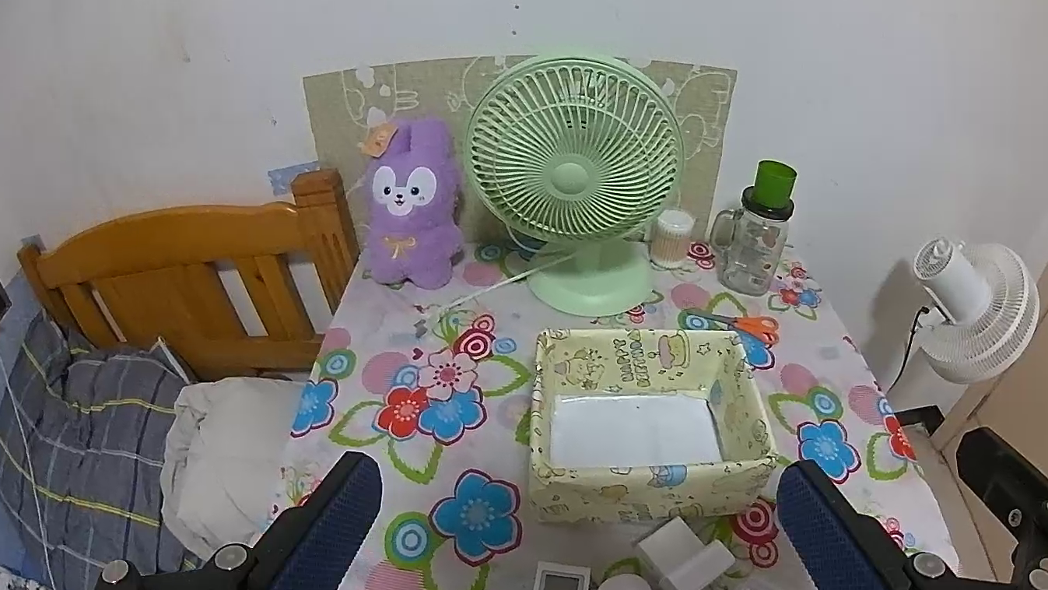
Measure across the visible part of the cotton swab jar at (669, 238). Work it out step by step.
Actual size ≈ 8.6 cm
Edges: (664, 267), (675, 209)
Size in the image = √((675 − 664)² + (267 − 209)²) = 59 px
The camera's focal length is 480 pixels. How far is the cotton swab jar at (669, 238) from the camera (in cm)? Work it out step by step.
Depth = focal length × actual size / size in the image = 480 × 8.6 / 59 = 70.0 cm
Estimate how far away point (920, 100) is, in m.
0.59
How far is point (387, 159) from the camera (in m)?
0.57
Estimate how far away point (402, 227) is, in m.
0.58
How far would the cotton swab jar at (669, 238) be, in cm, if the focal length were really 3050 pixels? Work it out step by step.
Depth = focal length × actual size / size in the image = 3050 × 8.6 / 59 = 444.6 cm
